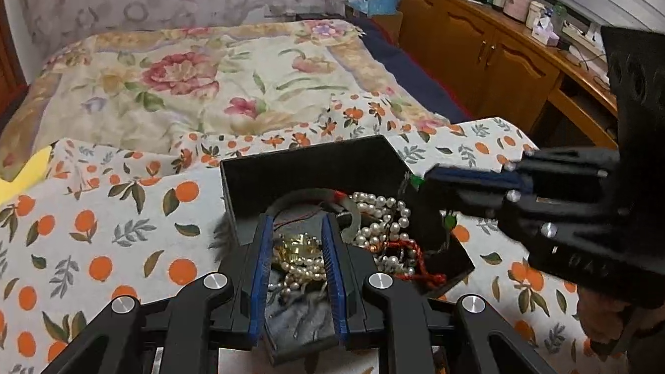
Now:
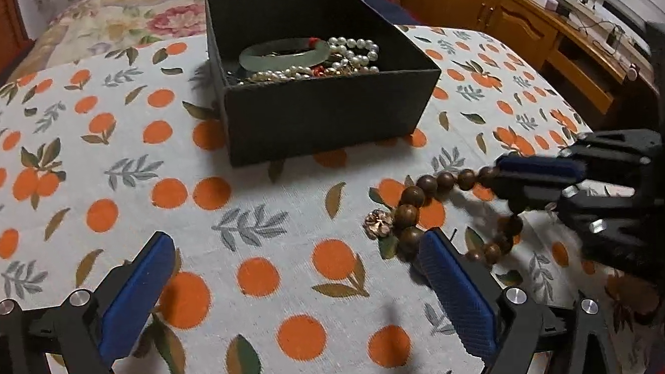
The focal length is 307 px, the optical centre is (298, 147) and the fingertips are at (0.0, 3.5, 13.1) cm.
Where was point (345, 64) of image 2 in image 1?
[375, 232]
